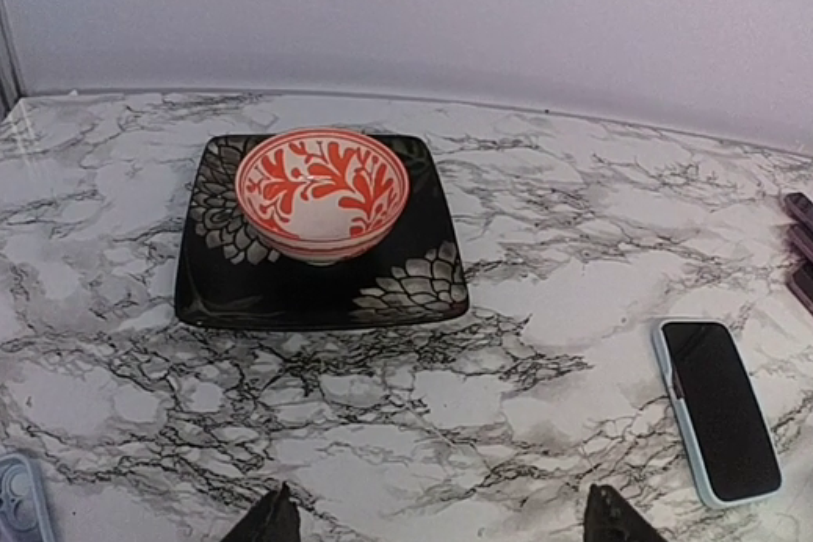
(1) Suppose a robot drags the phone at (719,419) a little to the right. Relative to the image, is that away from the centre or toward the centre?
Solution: Away from the centre
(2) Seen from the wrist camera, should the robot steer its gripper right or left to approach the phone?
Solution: Right
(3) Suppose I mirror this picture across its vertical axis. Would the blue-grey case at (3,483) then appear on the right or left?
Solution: Right
